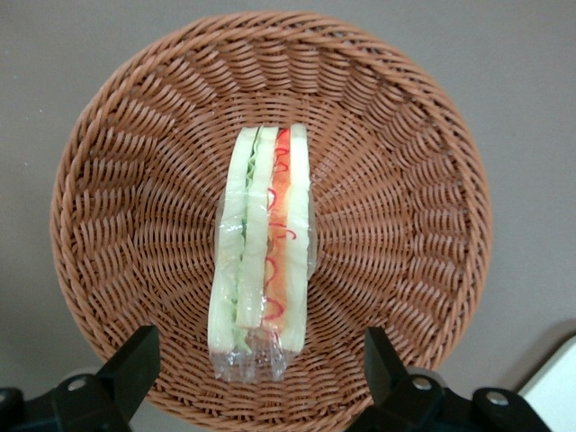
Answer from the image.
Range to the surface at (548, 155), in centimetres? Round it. 28 centimetres
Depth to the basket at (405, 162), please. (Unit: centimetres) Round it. 26 centimetres
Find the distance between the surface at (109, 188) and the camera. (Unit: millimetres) 248 millimetres
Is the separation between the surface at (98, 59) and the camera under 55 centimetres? yes
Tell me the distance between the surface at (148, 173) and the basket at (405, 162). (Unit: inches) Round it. 8 inches
